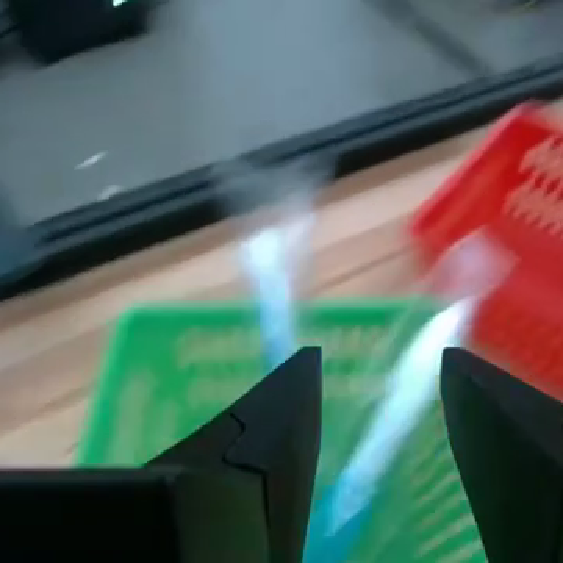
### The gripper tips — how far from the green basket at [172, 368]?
10.0 cm.

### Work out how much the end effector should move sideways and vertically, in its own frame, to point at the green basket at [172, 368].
Left: 7.0 cm, down: 3.4 cm.

